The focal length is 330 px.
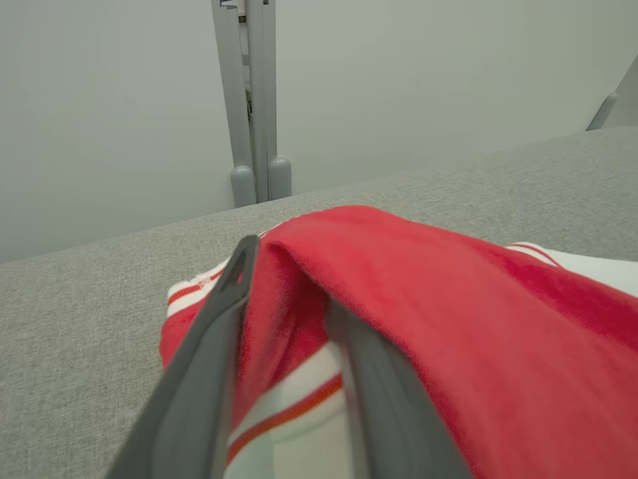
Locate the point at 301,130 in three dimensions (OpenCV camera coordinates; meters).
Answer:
(-0.030, -0.185, 0.541)

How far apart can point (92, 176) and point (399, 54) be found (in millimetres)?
513

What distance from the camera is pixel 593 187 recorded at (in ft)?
1.025

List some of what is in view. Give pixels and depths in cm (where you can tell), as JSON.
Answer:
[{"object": "garment", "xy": [452, 300]}, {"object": "grey metal post", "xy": [257, 100], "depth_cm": 47.4}]

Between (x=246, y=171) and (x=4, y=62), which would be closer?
(x=4, y=62)

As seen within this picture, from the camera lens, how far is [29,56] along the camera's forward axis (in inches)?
12.08

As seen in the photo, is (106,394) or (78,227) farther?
(78,227)

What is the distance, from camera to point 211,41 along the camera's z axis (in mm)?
389

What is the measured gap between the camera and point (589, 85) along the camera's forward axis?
0.825 m

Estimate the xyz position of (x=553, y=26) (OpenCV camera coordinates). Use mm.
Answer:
(454, -413, 644)

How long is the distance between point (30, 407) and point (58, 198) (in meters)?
0.395

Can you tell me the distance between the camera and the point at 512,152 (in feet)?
1.234

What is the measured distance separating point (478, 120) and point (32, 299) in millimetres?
809

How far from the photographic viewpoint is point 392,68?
1.777 feet

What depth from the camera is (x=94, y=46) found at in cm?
33.0

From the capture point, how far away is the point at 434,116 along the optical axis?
2.154ft

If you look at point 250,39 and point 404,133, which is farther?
point 404,133

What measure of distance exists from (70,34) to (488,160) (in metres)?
0.476
